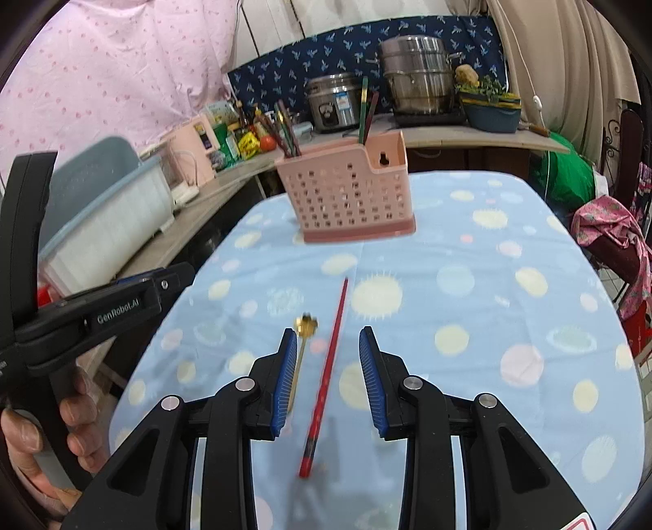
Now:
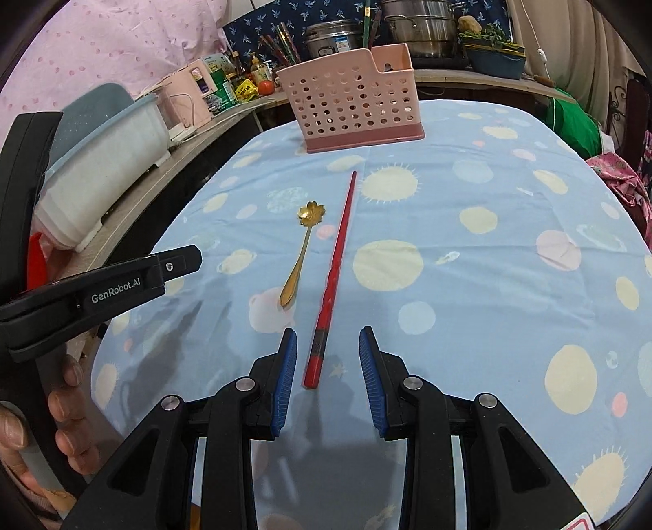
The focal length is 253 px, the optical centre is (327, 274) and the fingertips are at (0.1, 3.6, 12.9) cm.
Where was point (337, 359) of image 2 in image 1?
[323, 459]
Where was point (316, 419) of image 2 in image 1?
[307, 499]
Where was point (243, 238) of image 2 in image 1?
[247, 339]
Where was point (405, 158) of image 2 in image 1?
[393, 264]
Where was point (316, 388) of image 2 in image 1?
[307, 479]
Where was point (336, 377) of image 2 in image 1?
[323, 472]
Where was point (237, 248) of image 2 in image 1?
[241, 349]
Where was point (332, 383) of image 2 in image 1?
[319, 476]
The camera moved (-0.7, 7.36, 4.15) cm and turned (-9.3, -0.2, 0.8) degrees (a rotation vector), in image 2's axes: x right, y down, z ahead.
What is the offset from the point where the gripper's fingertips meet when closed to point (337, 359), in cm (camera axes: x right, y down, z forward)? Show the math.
Same point in image 1: (323, 459)
Lens distortion: too large to triangulate
Depth by eye: about 15.3 cm
Right of the camera: about 0.6 cm
Down from the camera: about 5.4 cm
Offset = (right, down, depth) - fingertips = (0.6, 5.4, 15.3) - (0.1, 3.6, 12.9) = (0.5, 1.8, 2.4) cm
If I closed now, would that point be between the fingertips? no
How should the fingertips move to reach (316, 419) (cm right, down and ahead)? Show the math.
Same point in image 1: (307, 499)
Lens distortion: too large to triangulate
Depth by eye: about 13.2 cm
Right of the camera: about -0.7 cm
Down from the camera: about 8.6 cm
Offset = (right, down, depth) - fingertips = (-0.7, 8.6, 13.2) - (0.1, 3.6, 12.9) = (-0.8, 5.0, 0.3) cm
If I closed now, would that point be between the fingertips? no
